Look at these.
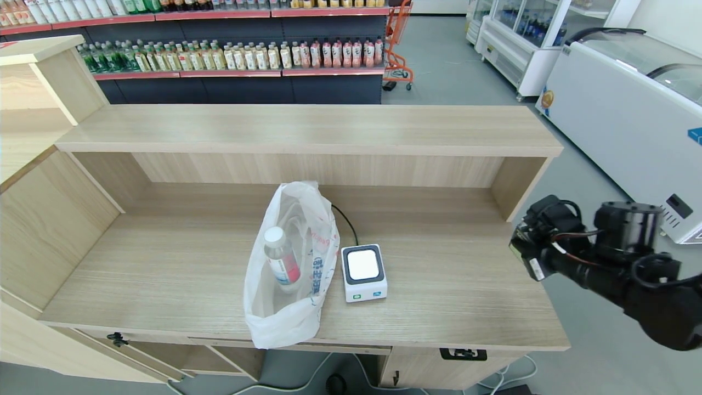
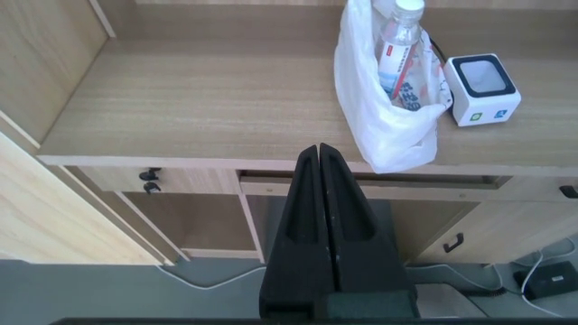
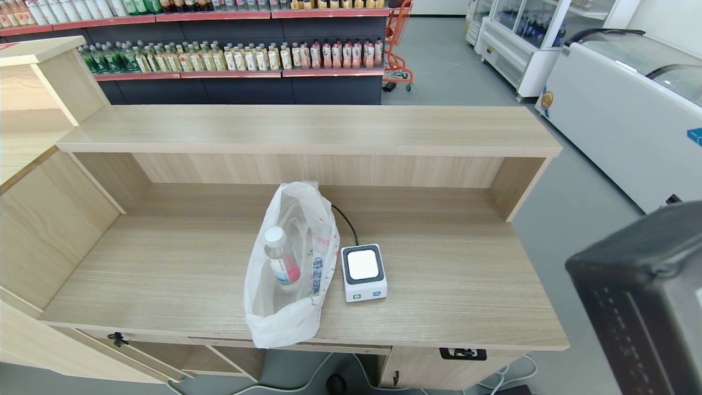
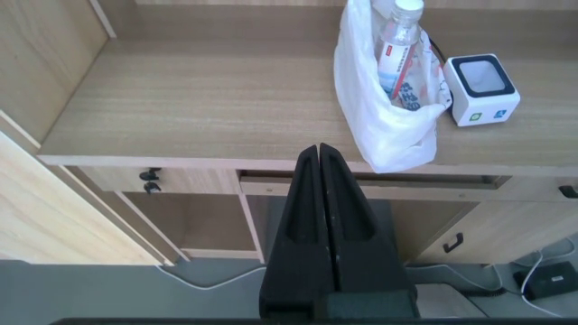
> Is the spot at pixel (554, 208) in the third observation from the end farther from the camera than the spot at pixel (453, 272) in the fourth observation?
No.
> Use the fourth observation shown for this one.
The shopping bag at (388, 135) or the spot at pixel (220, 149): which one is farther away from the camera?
The spot at pixel (220, 149).
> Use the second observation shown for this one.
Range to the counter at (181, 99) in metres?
0.548 metres.
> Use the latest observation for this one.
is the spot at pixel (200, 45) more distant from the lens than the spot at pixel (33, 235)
No.
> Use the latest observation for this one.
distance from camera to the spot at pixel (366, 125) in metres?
0.417 metres.
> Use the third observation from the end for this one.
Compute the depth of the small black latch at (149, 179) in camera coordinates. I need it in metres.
0.514 metres.
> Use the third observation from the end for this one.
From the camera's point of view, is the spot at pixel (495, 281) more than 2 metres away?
No.
